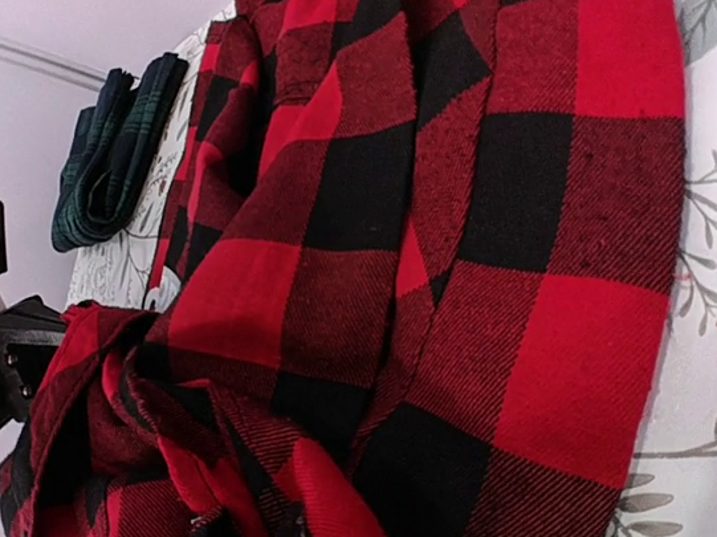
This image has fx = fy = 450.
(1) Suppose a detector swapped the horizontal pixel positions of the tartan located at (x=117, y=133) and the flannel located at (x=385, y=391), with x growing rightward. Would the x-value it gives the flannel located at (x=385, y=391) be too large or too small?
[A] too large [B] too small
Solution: B
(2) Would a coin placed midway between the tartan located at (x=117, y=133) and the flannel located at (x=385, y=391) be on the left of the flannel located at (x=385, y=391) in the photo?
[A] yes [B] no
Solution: A
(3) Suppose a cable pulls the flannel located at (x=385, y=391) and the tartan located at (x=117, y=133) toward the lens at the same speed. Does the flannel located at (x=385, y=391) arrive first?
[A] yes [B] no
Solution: A
